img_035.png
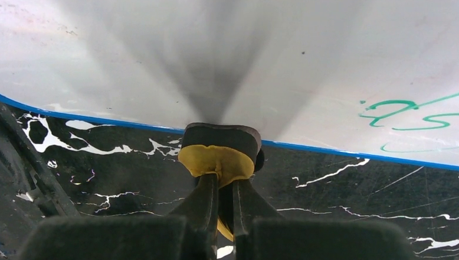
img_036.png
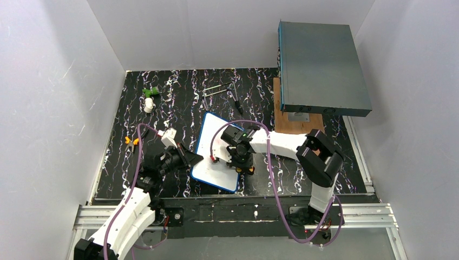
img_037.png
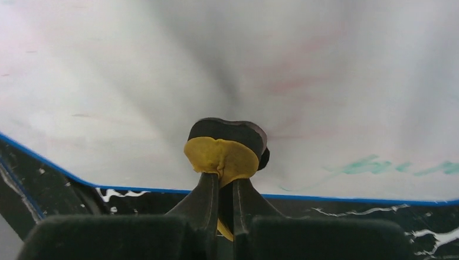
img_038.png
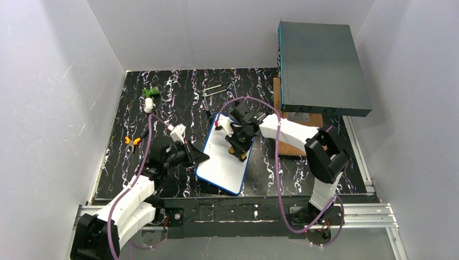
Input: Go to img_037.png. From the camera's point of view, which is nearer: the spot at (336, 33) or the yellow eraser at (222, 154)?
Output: the yellow eraser at (222, 154)
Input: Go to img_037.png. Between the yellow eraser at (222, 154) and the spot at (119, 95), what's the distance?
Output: approx. 5.0 in
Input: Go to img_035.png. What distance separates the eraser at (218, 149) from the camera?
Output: approx. 4.4 in
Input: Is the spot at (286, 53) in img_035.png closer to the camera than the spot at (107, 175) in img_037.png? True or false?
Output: true
